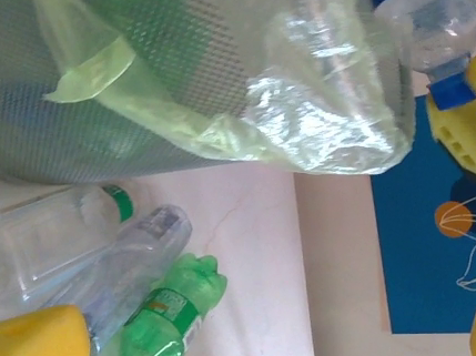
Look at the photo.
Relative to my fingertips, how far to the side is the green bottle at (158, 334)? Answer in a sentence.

Measured sideways from the fingers, the position of the green bottle at (158, 334) is 10.0 centimetres to the left.

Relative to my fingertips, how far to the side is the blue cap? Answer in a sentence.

Measured sideways from the fingers, the position of the blue cap is 10.3 centimetres to the right.

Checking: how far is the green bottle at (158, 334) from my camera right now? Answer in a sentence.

The range from the camera to the green bottle at (158, 334) is 37.0 centimetres.

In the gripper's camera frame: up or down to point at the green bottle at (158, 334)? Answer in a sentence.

Seen from the hand camera, aiming at the green bottle at (158, 334) calls for a shift down.

